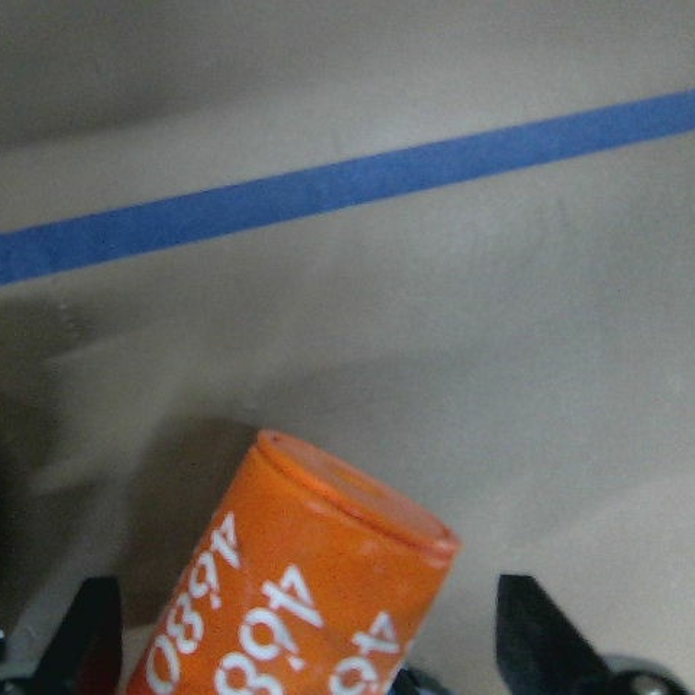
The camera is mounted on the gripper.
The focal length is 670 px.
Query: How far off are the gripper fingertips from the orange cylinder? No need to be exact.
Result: Approx. 49 mm
